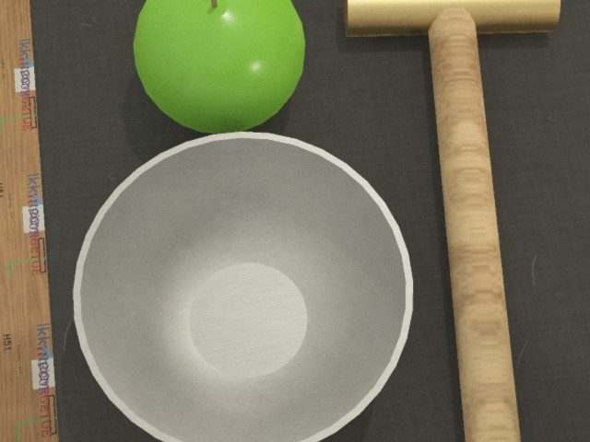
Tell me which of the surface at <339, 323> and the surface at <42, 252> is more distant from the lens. The surface at <42, 252>
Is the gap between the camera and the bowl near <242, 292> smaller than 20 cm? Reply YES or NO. NO
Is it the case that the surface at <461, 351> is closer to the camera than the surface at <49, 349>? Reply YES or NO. YES
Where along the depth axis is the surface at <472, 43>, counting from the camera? 50.0 cm
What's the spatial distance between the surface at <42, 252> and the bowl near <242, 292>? 88.5 cm
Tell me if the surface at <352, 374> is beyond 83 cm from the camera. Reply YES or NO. NO
